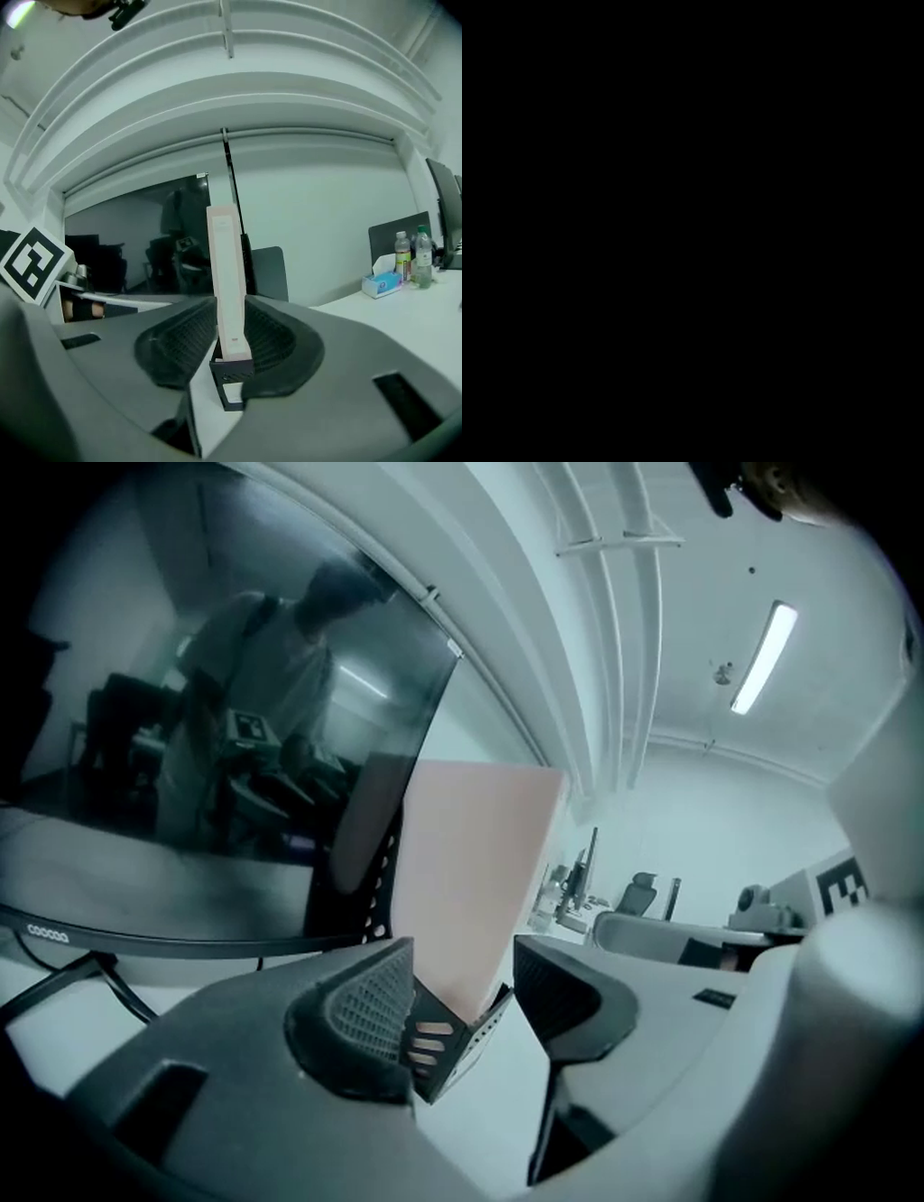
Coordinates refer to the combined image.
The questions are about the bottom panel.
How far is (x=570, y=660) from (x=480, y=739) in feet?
2.104

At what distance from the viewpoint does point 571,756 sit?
5.254 ft

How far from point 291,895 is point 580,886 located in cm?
90.7

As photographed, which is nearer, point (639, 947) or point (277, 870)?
point (639, 947)

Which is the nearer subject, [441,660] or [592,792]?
[441,660]

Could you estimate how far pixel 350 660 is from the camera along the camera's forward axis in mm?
133

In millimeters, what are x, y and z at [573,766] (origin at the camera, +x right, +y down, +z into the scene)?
(950, -551, 1733)

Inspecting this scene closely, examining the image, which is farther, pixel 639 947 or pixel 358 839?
pixel 358 839

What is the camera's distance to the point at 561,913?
36.53 inches

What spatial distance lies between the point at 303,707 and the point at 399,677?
9.1 centimetres

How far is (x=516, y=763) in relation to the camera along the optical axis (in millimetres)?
1304

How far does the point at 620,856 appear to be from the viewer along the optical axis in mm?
2308

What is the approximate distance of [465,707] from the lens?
0.838 meters

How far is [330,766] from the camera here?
15.2 centimetres

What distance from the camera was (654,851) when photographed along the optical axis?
2.104m

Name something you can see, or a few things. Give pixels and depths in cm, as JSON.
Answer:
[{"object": "folder", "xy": [477, 880], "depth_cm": 16.5}]

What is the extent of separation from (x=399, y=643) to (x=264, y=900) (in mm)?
246

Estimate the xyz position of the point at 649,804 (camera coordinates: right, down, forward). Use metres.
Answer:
(2.324, -0.346, 2.252)
